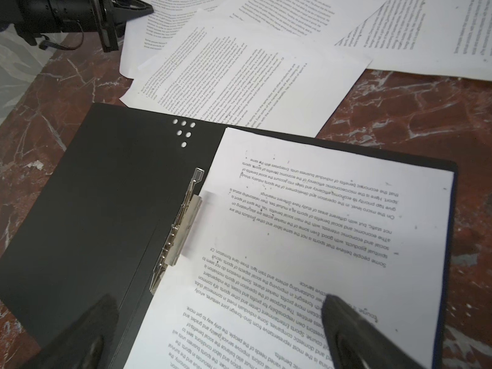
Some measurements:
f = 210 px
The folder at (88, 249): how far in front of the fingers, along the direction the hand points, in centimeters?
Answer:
14.2cm
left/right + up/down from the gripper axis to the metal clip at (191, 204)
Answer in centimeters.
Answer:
left by 2.5cm, down by 2.4cm
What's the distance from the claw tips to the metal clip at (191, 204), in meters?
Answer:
0.127m
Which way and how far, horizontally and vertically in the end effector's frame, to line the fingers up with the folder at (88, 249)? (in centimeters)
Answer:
left by 16.1cm, down by 9.7cm
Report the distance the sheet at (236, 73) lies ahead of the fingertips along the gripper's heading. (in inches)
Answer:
10.6in
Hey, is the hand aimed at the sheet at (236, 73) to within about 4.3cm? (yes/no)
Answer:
no
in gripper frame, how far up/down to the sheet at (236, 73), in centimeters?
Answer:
up by 8.9cm
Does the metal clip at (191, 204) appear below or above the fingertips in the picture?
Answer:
above
